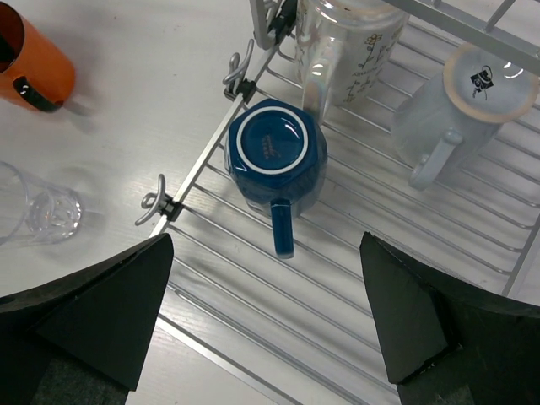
If sunlight bounced off a mirror at the orange mug at (36, 72) and landed on the white mug at (456, 113), which way in the frame would the reflected light travel, left or right?
A: left
B: right
Answer:
B
Is the orange mug at (36, 72) in the direction the gripper goes when it moves right in the camera image?
A: no
B: yes
Answer:
A
Seen from the camera, in which direction would pushing the blue mug at (276, 153) sideways first bring it nearer to the white mug at (456, 113): right or left?
A: right
B: left
Answer:
A
If this scene were split into depth-ordered layers for compositing, would the layer for the blue mug at (276, 153) sit above the layer for the orange mug at (36, 72)?
A: yes
B: no
Answer:
A
